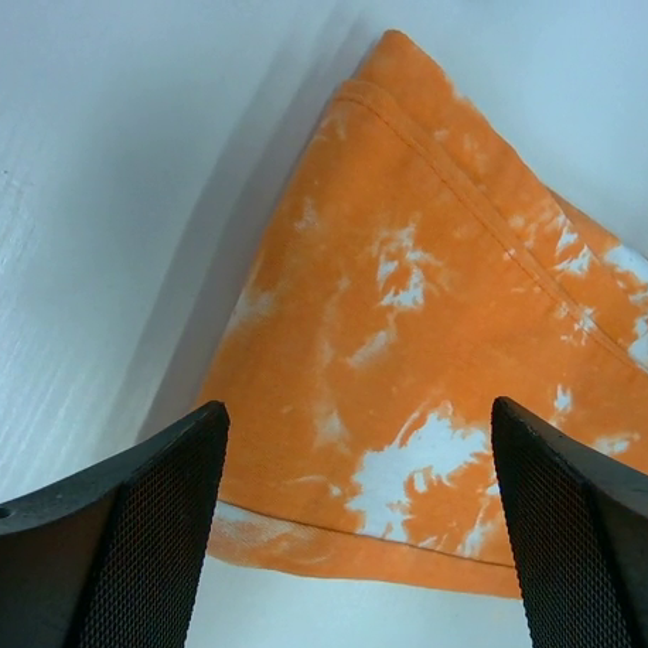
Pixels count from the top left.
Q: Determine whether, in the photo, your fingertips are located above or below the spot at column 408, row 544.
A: Above.
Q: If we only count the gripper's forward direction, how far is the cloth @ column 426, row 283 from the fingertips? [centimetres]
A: 8.2 cm.
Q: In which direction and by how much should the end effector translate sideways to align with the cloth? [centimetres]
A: Right by 2.9 cm.
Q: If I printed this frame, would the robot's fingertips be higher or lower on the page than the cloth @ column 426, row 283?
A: Lower.
